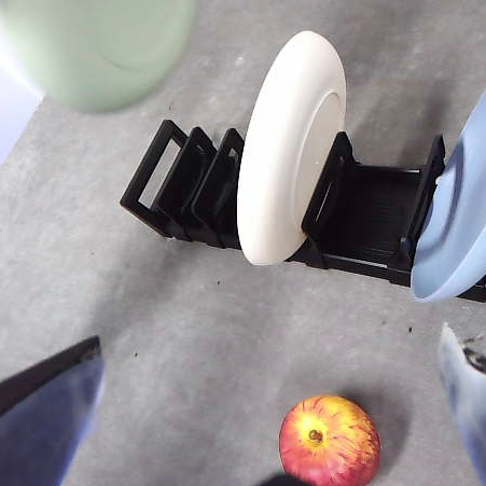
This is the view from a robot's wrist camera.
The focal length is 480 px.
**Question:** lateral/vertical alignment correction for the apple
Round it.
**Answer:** 4 centimetres to the right, 18 centimetres down

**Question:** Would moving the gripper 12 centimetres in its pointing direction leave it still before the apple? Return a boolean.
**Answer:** true

